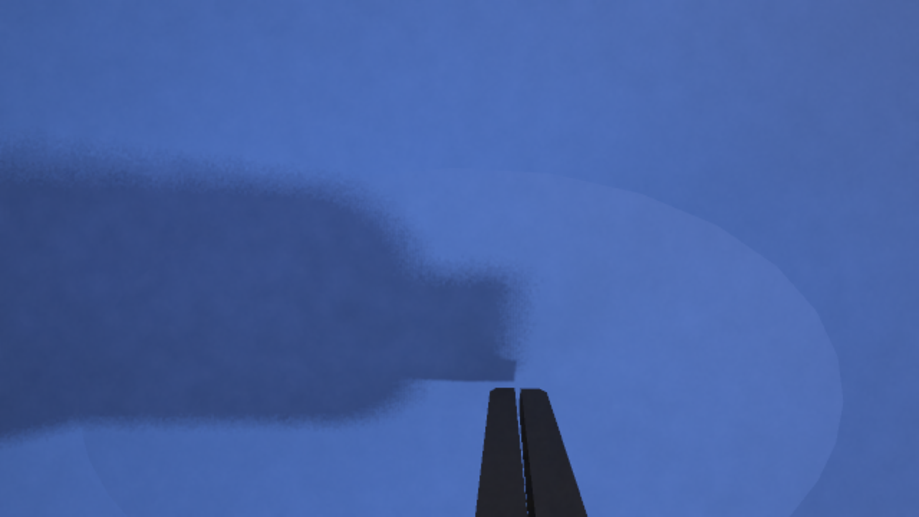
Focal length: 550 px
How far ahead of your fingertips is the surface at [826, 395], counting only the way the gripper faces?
0.6cm.
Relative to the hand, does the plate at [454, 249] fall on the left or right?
Left.
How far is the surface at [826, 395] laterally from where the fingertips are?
5.8cm right.
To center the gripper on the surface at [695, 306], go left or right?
Right.
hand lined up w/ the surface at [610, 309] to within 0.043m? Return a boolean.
True
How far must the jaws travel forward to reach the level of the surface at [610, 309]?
0.5cm.
